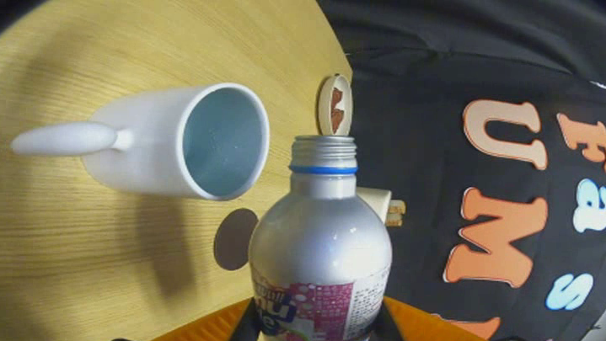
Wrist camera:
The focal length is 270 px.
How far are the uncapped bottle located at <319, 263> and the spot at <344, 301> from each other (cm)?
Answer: 2.3 cm
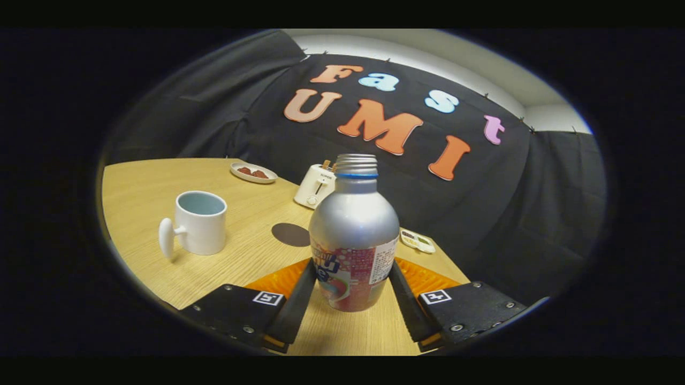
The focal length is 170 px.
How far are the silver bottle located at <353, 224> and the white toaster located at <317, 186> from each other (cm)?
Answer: 52.0 cm
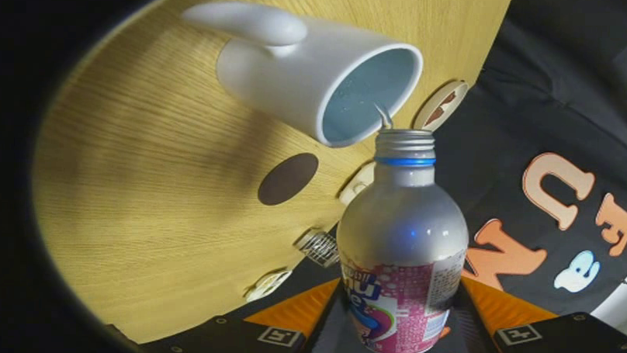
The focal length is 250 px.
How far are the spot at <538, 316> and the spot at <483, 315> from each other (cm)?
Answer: 2.7 cm
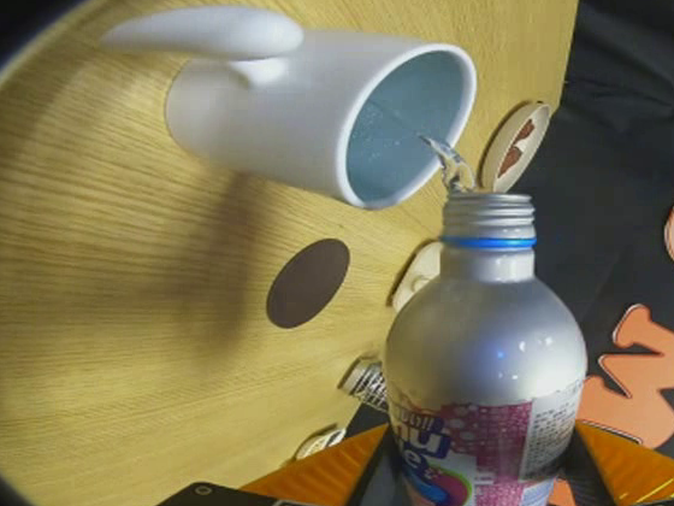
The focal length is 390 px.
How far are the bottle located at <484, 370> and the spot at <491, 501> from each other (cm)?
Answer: 6.2 cm
